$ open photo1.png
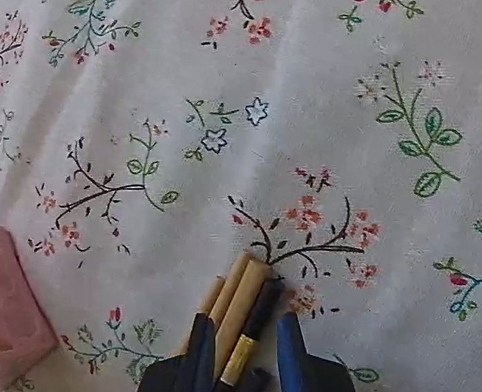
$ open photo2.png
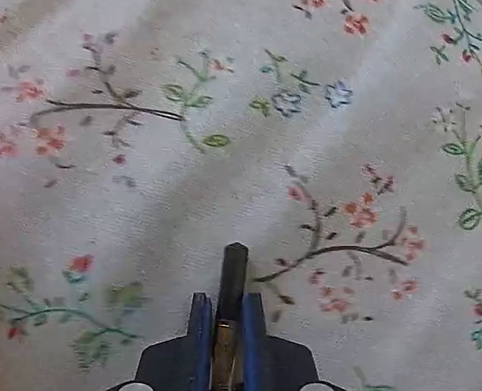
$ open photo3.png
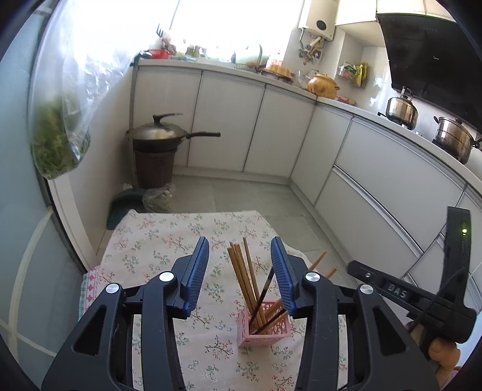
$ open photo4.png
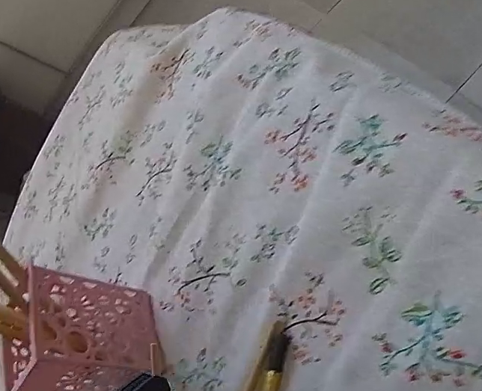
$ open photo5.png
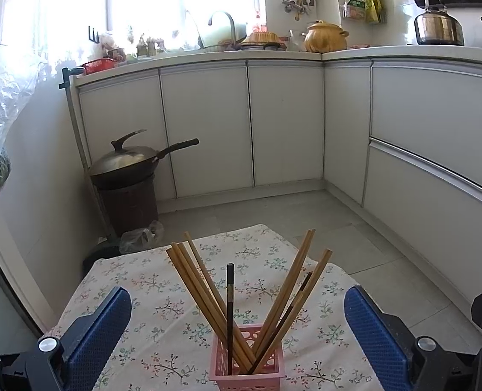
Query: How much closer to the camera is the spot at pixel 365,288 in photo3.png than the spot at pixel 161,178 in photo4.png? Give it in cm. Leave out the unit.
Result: 31.2
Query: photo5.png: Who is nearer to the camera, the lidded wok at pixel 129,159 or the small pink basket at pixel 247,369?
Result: small pink basket
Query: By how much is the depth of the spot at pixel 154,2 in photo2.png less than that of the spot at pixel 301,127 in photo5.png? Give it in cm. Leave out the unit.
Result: 116.6
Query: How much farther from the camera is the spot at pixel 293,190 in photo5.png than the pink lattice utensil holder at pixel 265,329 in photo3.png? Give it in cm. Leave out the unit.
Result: 118.4
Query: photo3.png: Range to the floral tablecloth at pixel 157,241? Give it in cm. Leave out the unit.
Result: 45.3
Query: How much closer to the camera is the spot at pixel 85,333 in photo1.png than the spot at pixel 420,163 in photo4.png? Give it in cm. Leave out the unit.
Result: 5.2
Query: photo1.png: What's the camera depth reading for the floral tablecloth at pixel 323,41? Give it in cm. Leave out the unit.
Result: 14.1
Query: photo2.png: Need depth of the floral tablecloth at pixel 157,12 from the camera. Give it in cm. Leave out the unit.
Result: 14.5
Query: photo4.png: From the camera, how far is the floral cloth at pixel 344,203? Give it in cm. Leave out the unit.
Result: 24.4
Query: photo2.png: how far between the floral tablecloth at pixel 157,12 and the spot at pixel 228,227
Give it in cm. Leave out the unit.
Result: 7.7
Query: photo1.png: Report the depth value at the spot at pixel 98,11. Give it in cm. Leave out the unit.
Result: 18.1
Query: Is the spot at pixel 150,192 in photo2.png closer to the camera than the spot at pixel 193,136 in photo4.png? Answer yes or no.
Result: Yes
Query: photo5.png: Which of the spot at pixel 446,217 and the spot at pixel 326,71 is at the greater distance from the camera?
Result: spot at pixel 326,71
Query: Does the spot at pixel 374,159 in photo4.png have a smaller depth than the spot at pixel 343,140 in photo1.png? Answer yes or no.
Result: No
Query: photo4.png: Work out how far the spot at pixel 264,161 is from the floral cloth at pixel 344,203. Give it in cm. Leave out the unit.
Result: 7.4
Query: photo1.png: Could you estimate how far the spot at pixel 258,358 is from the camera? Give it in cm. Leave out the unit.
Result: 14.2
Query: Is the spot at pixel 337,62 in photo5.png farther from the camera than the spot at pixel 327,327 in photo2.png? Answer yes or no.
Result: Yes
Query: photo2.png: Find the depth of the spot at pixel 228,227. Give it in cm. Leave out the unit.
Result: 13.2
